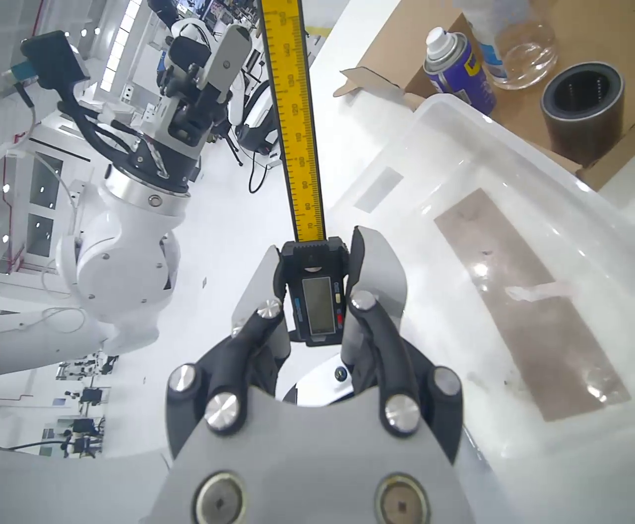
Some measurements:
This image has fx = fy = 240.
The camera is separated from the spot at pixel (368, 383) by 7 centimeters.
Measured from the camera, the closer of the spot at pixel (256, 143) and the spot at pixel (560, 310) is the spot at pixel (560, 310).
The depth at the spot at pixel (566, 419) is 16 centimeters.
Looking through the camera, the spot at pixel (521, 119) is about 23 centimeters away.
